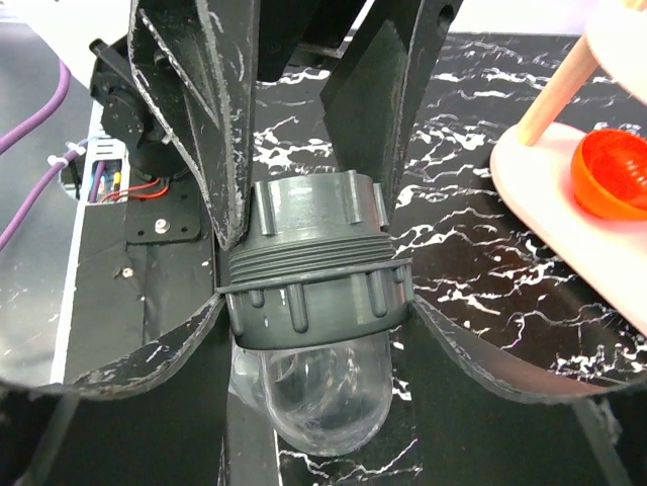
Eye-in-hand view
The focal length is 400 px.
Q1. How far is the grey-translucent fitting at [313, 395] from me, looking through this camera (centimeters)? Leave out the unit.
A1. 12.1

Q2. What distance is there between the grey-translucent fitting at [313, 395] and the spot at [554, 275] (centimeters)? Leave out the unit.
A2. 39.9

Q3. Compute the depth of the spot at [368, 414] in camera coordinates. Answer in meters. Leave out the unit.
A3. 0.123

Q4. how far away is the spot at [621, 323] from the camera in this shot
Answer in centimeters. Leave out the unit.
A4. 41.1

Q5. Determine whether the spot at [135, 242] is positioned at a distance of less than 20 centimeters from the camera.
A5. no

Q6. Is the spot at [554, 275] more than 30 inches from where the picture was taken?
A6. no

